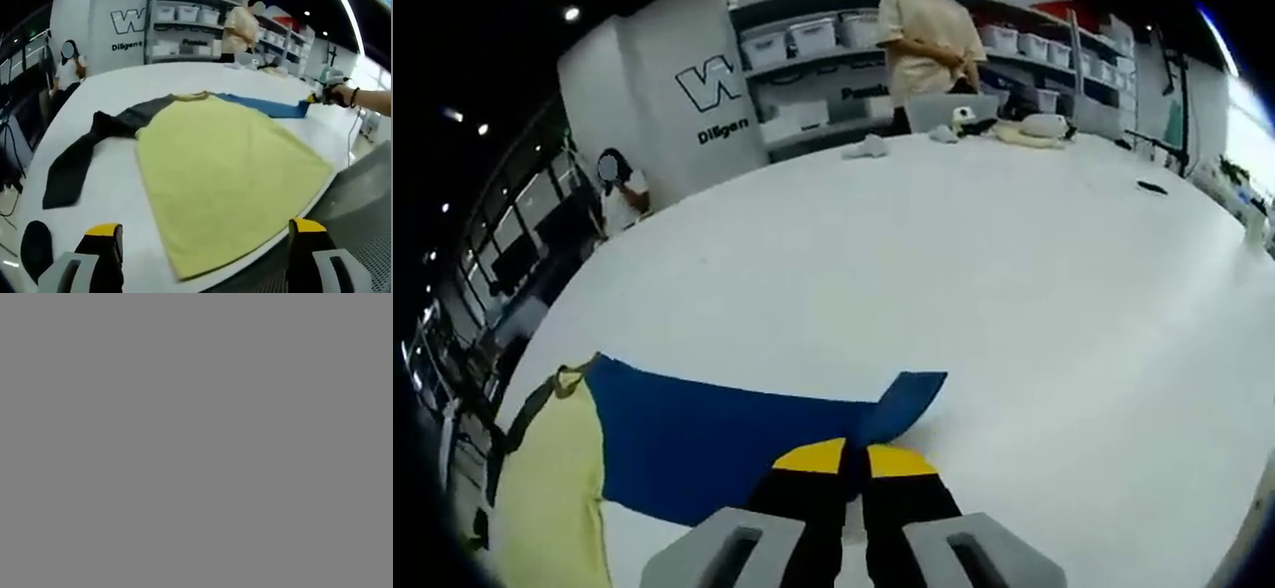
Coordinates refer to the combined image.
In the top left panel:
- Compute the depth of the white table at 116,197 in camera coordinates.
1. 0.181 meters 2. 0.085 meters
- 1
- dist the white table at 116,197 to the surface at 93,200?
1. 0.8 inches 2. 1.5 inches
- 2
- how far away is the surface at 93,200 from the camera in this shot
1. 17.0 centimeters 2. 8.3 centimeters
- 1
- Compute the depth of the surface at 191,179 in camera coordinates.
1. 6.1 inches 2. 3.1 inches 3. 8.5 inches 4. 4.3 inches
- 3
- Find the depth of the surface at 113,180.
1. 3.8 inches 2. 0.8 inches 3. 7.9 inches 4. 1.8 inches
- 3
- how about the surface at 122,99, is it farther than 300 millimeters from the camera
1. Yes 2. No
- 1
